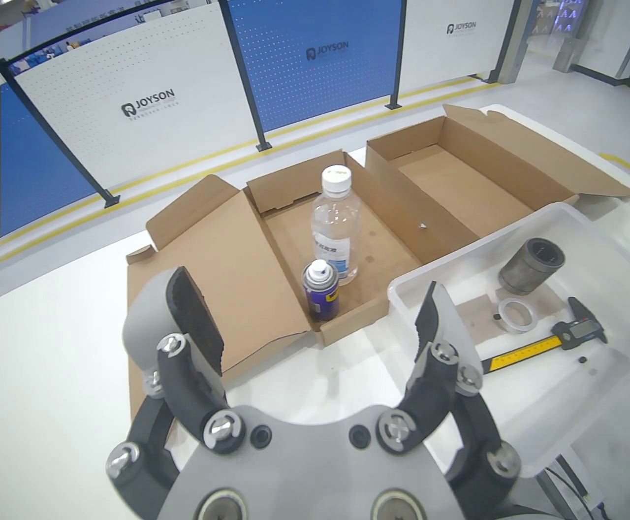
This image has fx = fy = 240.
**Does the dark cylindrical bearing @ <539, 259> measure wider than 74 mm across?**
Nope

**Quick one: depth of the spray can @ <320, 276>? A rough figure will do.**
264 mm

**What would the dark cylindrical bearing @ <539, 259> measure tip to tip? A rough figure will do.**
83 mm

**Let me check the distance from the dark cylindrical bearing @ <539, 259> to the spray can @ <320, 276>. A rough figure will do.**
281 mm

